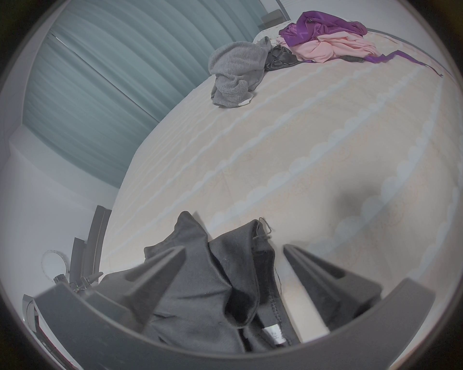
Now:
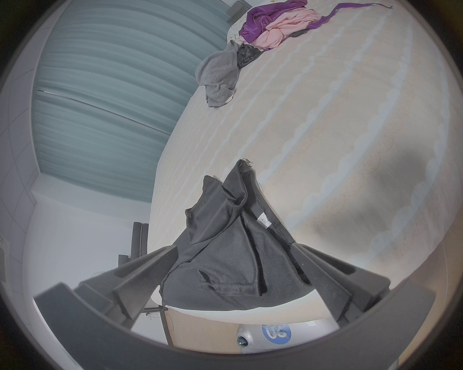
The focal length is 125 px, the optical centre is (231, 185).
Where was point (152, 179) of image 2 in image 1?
[127, 163]
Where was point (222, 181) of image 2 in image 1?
[210, 233]
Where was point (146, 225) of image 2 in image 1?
[108, 212]
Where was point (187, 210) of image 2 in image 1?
[147, 248]
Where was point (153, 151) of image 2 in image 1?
[135, 134]
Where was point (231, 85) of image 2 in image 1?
[250, 86]
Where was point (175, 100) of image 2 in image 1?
[176, 86]
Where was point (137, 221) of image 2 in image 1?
[101, 205]
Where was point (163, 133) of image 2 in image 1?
[152, 118]
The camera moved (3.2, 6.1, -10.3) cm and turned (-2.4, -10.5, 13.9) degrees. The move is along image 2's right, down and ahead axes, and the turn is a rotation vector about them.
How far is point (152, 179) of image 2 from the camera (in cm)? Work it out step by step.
Match in image 1: (127, 163)
Lens distortion: too large to triangulate
Depth by eye ~ 197.1 cm
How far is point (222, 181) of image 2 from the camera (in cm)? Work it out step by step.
Match in image 1: (210, 233)
Lens distortion: small
Without the rotation = (210, 233) rotated by (2.4, 10.5, -13.9) degrees = (244, 228)
Shift in y = 228 - 181 = 47 px
Pixels from centre = 228 - 185 = 43 px
Depth = (focal length * move down - pixels from centre * move ahead) / shift = (125 * 6.1 - 43 * (-10.3)) / 47 = (762.5 - (-442.9)) / 47 = 1205.4 / 47 = 25.6 cm
